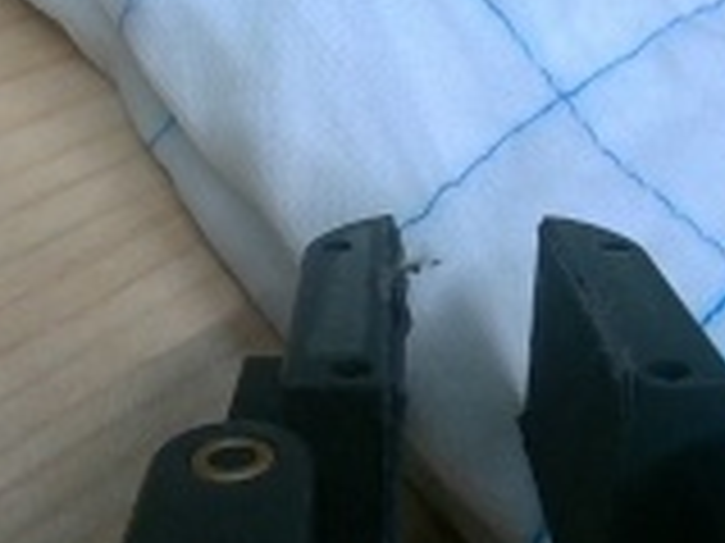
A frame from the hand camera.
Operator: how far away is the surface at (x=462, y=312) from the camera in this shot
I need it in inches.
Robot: around 4.0 inches
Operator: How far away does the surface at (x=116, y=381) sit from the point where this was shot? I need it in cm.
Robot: around 11.4 centimetres
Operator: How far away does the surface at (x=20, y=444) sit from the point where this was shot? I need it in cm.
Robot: around 10.8 centimetres
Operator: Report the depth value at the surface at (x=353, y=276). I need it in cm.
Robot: around 8.5 centimetres
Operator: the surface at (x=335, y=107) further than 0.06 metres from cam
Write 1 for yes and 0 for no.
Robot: 1
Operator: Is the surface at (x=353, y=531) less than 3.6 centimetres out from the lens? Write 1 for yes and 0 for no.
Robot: 0
